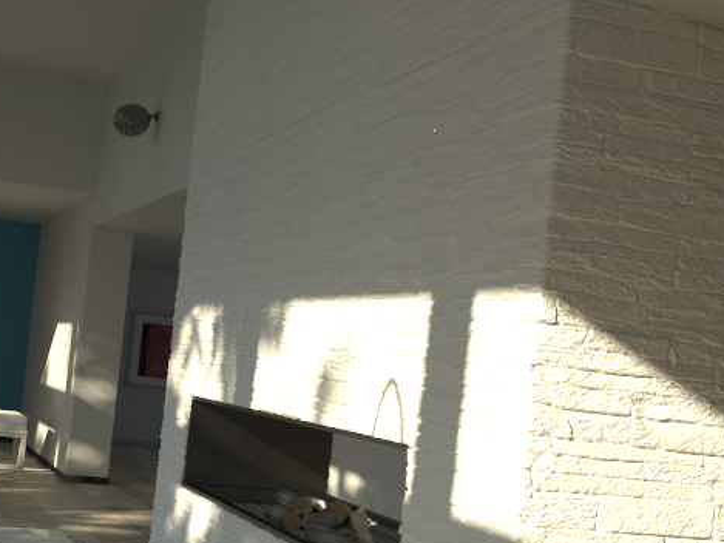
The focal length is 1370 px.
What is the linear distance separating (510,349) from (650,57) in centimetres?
73

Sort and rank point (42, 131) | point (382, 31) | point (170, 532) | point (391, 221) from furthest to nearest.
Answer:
1. point (42, 131)
2. point (170, 532)
3. point (382, 31)
4. point (391, 221)

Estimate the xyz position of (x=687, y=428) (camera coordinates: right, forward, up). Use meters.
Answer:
(0.75, 3.16, -0.36)

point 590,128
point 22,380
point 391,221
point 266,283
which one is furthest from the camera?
point 22,380

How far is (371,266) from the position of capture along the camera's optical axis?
13.3ft

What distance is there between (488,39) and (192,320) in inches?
121

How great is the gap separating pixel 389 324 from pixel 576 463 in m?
0.94

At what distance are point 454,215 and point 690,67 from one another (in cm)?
70

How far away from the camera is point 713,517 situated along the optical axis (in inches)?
125

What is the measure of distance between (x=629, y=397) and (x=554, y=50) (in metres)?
0.80

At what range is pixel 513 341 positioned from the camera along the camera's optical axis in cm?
312

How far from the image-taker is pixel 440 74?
3.76 metres

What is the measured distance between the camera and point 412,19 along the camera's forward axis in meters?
4.01

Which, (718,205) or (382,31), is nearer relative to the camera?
(718,205)

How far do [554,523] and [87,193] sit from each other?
7.90 m

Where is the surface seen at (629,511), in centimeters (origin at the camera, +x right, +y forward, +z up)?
(61, 310, -55)

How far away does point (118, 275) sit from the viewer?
10.4 m

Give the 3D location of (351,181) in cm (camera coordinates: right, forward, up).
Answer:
(-3, 434, 28)

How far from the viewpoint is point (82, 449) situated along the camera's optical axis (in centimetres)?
1029

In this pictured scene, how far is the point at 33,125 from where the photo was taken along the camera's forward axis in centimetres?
1026

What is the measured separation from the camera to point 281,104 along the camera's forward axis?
17.1 feet

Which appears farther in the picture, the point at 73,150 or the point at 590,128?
the point at 73,150

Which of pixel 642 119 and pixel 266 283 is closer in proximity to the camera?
pixel 642 119
